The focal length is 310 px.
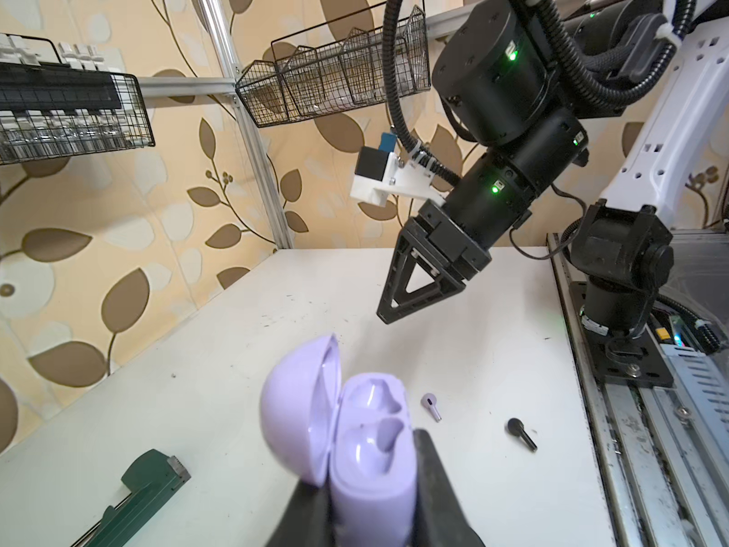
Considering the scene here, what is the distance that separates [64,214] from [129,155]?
0.147 m

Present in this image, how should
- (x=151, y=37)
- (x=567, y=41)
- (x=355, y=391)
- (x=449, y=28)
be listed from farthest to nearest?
1. (x=151, y=37)
2. (x=449, y=28)
3. (x=567, y=41)
4. (x=355, y=391)

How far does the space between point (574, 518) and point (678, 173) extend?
32.1 cm

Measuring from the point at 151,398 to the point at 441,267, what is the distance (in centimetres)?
46.5

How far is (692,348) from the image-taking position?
0.336 m

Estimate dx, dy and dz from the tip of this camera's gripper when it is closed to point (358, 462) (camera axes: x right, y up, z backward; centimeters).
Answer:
(-0.5, 1.0, 2.5)

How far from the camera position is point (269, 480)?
31.4cm

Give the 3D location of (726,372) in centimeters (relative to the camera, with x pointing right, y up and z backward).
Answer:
(37.6, -9.6, -30.5)

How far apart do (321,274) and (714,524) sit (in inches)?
24.66

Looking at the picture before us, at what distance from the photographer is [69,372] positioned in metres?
0.507

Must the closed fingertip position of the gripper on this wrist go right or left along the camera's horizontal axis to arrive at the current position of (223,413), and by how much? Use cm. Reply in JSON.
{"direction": "left", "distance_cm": 18.7}

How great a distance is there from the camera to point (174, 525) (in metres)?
0.297

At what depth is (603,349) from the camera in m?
0.351

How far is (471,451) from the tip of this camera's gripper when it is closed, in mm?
252

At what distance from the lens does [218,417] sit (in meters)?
0.401

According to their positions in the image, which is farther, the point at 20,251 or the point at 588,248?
the point at 20,251

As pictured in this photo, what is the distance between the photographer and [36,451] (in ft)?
1.377

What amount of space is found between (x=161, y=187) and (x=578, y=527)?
785mm

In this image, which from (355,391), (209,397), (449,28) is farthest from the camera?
(449,28)

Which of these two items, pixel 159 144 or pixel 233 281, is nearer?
pixel 159 144

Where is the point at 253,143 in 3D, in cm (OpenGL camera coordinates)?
(-29.6, 32.4, -82.4)

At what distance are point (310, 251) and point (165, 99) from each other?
43.0 cm

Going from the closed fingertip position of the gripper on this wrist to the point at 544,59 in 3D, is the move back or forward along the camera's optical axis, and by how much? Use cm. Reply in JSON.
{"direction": "forward", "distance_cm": 10.2}

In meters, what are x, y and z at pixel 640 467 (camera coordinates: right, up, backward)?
(0.237, -0.155, -0.254)

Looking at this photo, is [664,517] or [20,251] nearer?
[664,517]

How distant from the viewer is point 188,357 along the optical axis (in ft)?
1.734

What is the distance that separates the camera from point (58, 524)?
32.4 cm
